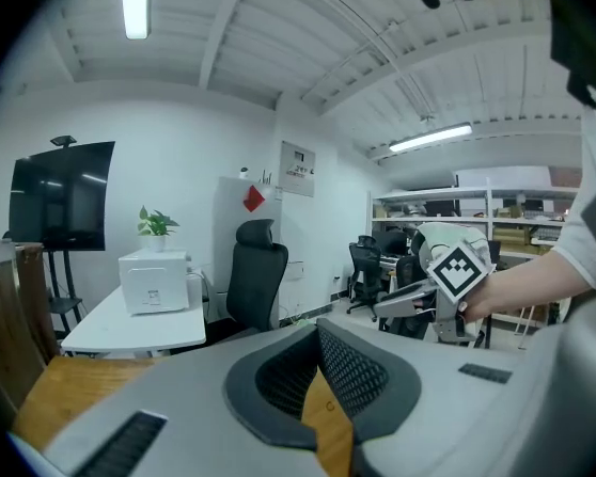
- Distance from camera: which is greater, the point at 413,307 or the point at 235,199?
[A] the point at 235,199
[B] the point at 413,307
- [A]
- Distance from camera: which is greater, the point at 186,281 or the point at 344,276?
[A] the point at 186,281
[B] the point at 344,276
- [B]
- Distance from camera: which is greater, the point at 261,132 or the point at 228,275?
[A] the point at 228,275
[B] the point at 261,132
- [B]
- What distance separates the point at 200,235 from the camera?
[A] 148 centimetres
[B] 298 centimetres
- [A]
